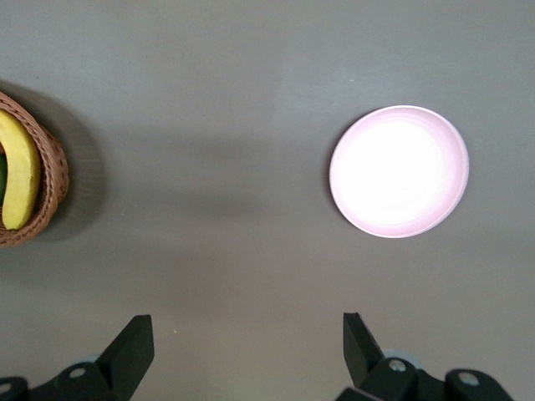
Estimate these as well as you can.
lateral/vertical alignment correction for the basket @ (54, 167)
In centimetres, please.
Move the gripper 29.8 cm to the left and 7.4 cm up.
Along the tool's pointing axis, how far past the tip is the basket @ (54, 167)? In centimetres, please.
Approx. 31.5 cm.
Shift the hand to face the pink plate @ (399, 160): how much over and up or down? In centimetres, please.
Move 20.9 cm to the right and 8.4 cm up.
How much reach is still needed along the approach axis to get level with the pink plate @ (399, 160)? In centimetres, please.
About 32.8 cm.
